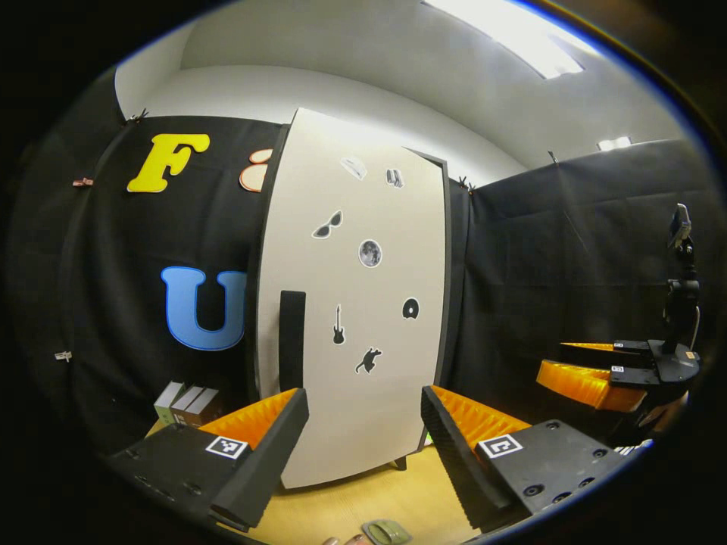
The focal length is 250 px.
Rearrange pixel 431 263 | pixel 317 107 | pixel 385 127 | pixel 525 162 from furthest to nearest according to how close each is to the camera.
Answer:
1. pixel 525 162
2. pixel 385 127
3. pixel 317 107
4. pixel 431 263

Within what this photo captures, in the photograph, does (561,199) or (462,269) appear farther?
(462,269)

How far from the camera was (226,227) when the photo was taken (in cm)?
72.1

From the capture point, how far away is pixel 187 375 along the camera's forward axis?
0.60 metres

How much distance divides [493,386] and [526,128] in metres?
2.37

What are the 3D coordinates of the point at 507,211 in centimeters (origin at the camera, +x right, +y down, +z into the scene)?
(78.6, -38.3, 112.5)

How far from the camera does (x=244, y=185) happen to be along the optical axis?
0.75m

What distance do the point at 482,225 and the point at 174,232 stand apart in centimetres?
148.1

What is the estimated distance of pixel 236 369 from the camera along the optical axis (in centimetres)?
69.1

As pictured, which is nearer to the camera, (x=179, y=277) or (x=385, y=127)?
(x=179, y=277)

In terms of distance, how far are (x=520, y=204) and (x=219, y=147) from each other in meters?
1.44

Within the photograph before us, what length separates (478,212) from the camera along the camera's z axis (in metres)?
1.30

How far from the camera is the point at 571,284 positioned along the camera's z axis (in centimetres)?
77.4

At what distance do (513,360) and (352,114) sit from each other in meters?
1.71

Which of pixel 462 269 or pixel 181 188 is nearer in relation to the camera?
pixel 181 188

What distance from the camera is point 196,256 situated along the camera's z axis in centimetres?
66.8

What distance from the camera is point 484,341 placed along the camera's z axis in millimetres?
1092

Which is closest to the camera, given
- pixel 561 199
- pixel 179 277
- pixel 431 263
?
pixel 431 263

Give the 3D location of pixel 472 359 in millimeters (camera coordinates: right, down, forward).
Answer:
(577, 523, 1115)

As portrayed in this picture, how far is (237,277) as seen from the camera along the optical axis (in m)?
0.73

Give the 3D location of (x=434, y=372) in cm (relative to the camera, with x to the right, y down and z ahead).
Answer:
(14.9, 23.7, 45.4)

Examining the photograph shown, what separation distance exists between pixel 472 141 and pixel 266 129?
68.03 inches

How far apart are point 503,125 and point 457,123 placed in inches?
18.53
